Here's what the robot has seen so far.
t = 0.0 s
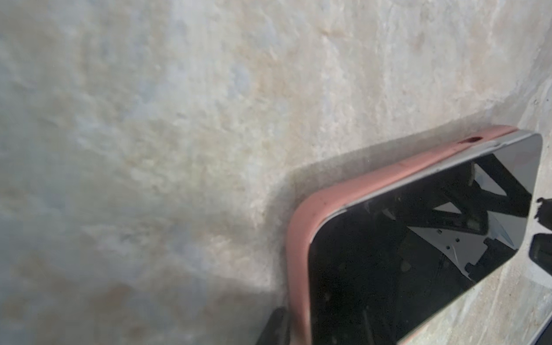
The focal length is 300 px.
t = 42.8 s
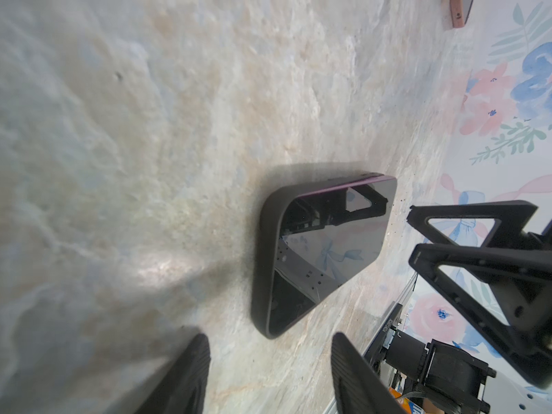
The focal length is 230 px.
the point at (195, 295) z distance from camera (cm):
8.7
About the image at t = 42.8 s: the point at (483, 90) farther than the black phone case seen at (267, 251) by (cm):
45.4
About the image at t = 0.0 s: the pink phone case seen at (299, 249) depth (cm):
8.5
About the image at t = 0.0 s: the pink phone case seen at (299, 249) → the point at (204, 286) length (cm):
2.7
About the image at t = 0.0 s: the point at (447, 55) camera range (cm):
11.2
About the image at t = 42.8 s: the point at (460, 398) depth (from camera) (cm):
34.1
